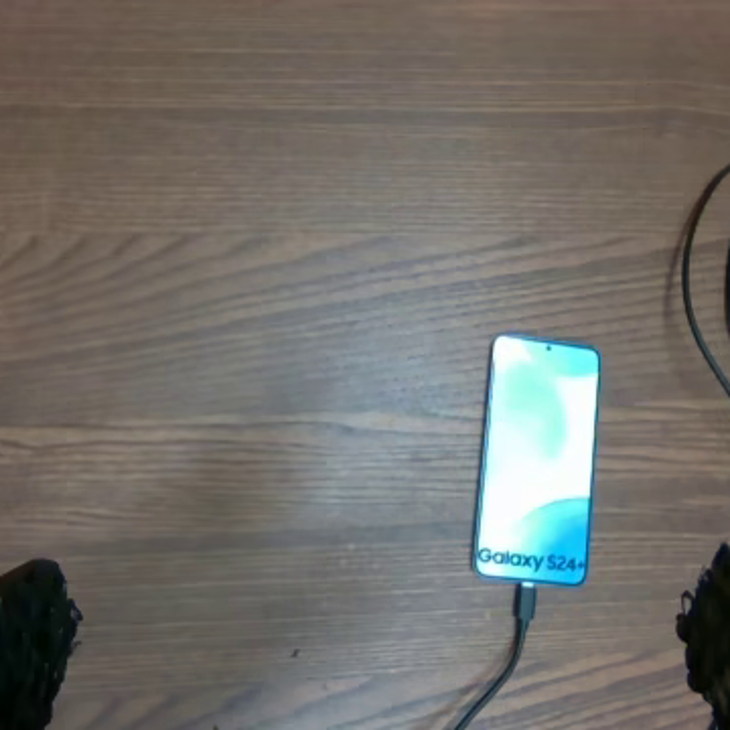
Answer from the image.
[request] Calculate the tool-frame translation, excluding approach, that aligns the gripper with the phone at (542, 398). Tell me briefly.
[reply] It's 3.9 inches to the right and 5.6 inches down.
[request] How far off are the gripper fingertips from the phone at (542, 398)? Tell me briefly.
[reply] The gap is 14.2 inches.
